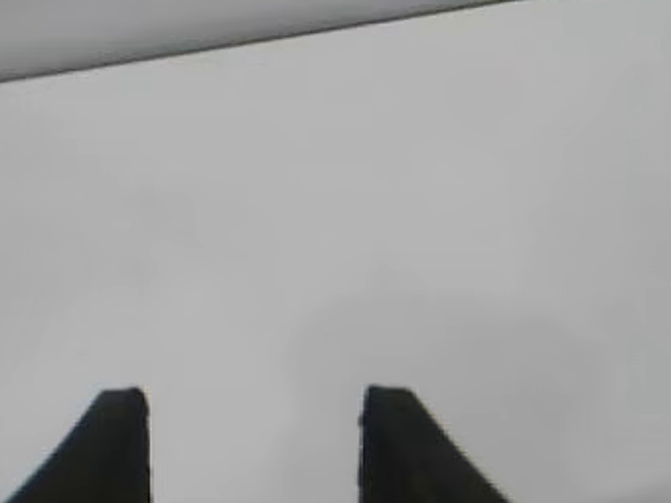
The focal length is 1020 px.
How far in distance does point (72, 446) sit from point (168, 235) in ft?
0.700

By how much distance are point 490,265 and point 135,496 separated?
0.256 metres

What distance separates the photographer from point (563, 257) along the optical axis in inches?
14.19

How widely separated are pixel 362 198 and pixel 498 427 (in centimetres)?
8.5

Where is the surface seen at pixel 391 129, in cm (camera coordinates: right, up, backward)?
(2.0, 4.3, -35.8)

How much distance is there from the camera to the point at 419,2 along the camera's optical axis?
39.6cm

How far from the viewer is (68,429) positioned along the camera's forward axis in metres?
0.279

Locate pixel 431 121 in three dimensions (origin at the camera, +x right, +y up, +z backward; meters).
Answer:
(0.034, 0.046, -0.365)

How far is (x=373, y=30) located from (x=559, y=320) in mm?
123

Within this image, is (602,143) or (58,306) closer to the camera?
(58,306)

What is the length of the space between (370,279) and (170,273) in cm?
6.5

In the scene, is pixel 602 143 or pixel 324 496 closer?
pixel 324 496

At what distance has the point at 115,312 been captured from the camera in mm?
296

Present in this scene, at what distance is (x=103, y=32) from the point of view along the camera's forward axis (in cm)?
32.9

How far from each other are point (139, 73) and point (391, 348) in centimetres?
12.1

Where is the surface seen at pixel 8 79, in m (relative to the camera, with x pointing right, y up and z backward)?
(-0.108, 0.057, -0.329)

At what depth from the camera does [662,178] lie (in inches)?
15.42

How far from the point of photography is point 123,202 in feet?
1.021

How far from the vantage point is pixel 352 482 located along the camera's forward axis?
0.301 metres

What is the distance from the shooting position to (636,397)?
1.135ft
